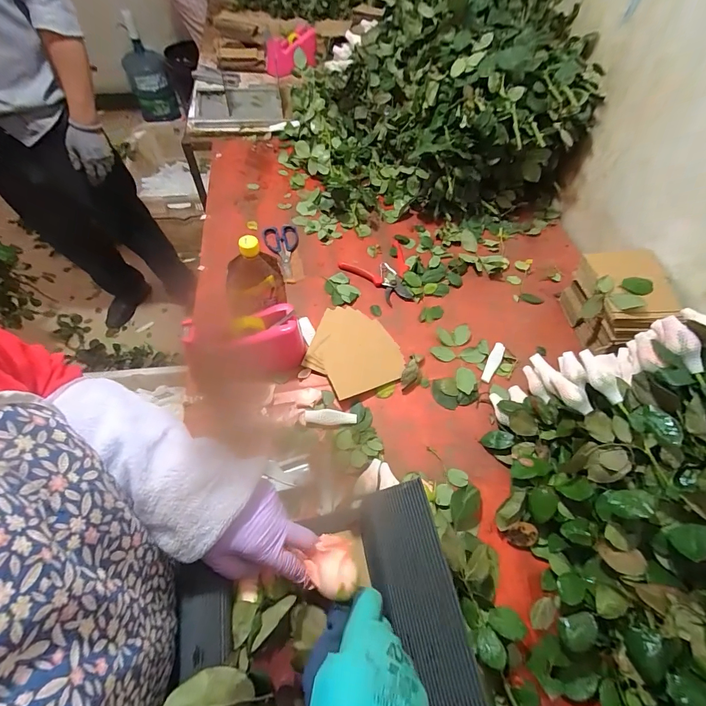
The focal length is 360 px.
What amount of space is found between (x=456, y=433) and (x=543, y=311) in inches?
13.89

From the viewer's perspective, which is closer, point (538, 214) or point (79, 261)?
point (538, 214)

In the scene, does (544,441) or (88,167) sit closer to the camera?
(544,441)

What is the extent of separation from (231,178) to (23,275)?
0.812 metres

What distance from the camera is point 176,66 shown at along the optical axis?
79.21 inches

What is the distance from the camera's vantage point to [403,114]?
2.981 ft

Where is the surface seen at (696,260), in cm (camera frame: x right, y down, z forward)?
(60.7, -16.4, 63.3)

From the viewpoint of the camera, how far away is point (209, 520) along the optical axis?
0.317m

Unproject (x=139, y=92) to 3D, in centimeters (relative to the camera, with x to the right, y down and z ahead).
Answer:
(-128.8, -156.9, 216.0)

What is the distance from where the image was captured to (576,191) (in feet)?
2.825

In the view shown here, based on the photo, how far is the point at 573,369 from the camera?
0.581 m

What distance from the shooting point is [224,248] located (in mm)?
823

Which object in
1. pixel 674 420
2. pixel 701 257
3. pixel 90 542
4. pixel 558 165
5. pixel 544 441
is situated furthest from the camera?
pixel 558 165

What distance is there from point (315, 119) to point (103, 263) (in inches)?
40.26

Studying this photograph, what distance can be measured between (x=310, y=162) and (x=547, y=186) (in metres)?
0.612

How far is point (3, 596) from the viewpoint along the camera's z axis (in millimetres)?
176

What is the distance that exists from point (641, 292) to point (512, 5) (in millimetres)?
686

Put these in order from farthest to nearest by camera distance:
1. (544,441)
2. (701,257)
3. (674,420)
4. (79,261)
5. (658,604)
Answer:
1. (79,261)
2. (701,257)
3. (544,441)
4. (674,420)
5. (658,604)

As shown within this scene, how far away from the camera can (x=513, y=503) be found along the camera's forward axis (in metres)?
0.519

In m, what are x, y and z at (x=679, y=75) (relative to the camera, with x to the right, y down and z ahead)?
(0.580, -0.493, 0.636)

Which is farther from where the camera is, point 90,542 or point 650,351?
point 650,351

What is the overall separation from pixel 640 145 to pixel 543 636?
2.959 feet

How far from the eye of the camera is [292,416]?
0.611 metres
